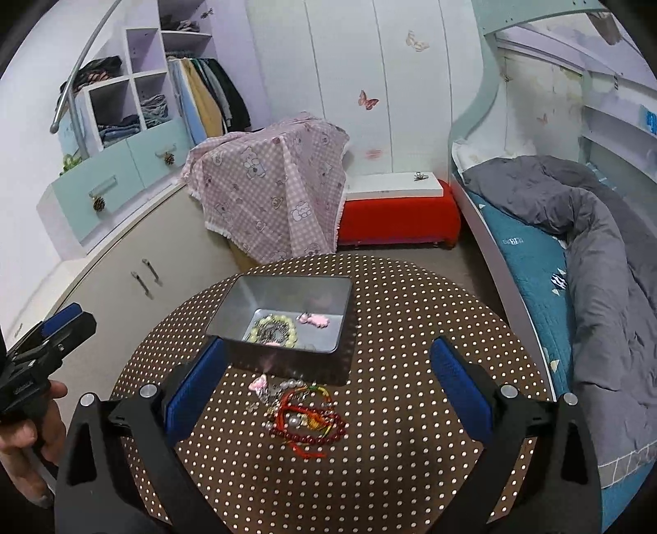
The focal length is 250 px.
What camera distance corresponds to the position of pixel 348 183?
58.26 inches

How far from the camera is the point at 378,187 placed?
1367mm

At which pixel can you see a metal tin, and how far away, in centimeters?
[283, 318], 31.3 centimeters

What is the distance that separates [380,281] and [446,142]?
4.673ft

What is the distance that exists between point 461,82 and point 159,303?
189.4 cm

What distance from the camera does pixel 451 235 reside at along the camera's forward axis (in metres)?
1.36

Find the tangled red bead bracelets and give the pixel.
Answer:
(308, 423)

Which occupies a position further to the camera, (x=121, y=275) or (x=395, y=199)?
(x=395, y=199)

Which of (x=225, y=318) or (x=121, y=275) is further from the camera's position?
(x=121, y=275)

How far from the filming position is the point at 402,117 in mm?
1284

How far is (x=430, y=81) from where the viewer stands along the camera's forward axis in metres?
1.09

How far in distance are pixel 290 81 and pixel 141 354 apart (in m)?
1.57

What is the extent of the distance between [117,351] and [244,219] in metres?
0.75

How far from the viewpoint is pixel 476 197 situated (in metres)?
1.06

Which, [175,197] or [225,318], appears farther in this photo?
[175,197]

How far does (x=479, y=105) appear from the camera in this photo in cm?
108.3

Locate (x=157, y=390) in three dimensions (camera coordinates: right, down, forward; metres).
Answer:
(-0.056, 0.041, 0.064)

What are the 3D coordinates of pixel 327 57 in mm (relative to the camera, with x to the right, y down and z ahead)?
(4, -1232, 1106)

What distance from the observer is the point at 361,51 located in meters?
1.05
